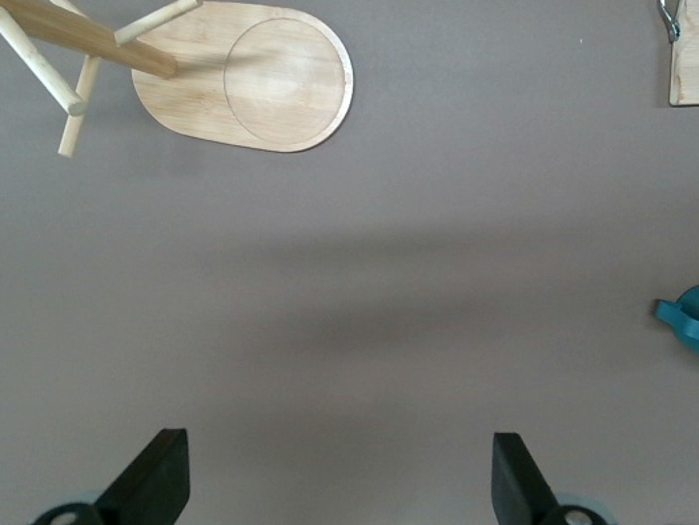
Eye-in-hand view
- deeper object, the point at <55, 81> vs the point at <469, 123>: the point at <469, 123>
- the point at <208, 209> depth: 54 cm
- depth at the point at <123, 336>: 58 cm
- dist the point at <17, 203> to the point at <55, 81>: 36 cm
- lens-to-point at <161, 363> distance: 59 cm
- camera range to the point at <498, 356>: 56 cm
